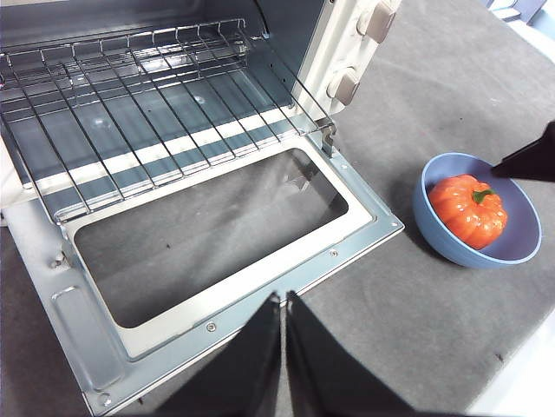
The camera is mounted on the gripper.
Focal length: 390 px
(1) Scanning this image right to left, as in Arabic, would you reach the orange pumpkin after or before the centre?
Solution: Before
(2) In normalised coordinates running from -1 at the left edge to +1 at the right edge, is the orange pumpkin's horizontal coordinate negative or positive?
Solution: Positive
